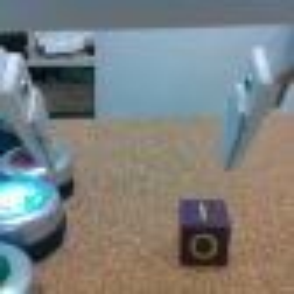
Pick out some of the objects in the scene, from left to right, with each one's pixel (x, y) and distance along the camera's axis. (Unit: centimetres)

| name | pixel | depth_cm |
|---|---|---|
| silver round push button | [33, 218] | 26.3 |
| white paper stack | [50, 43] | 148.8 |
| brown cardboard box | [57, 96] | 151.8 |
| dark purple cube | [204, 239] | 26.1 |

